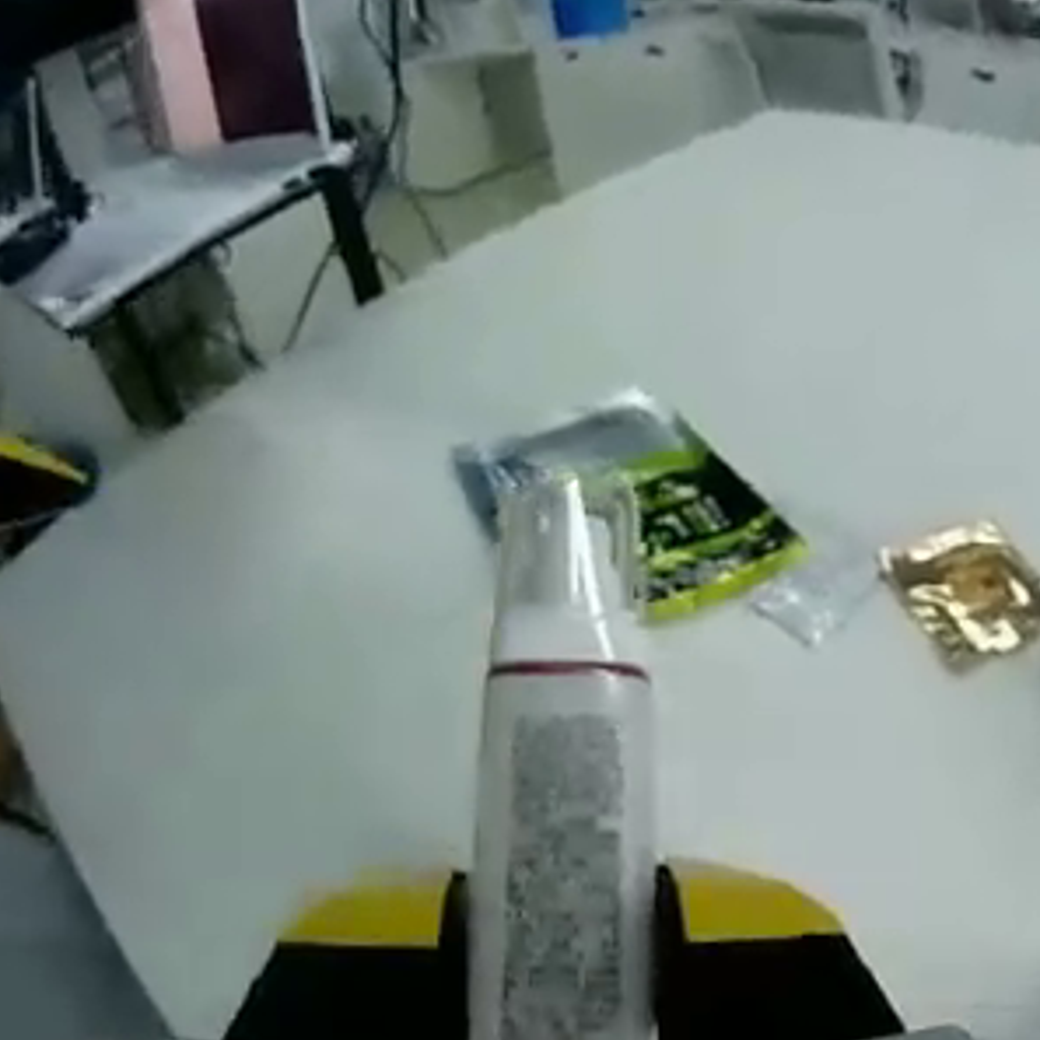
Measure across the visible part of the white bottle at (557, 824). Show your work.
Physical size ≈ 2.6 cm
Edge pixels: (478, 823), (653, 826)
Size in the image = √((653 − 478)² + (826 − 823)²) = 175 px
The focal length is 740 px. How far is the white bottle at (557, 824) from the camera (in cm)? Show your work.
Distance from the camera = focal length × physical size ÷ size in the image = 740 × 2.6 ÷ 175 = 11.0 cm
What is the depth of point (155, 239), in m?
0.47
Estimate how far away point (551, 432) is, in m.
0.39
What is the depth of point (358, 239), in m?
0.72
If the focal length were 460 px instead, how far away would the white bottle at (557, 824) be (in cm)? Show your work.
Distance from the camera = focal length × physical size ÷ size in the image = 460 × 2.6 ÷ 175 = 6.8 cm
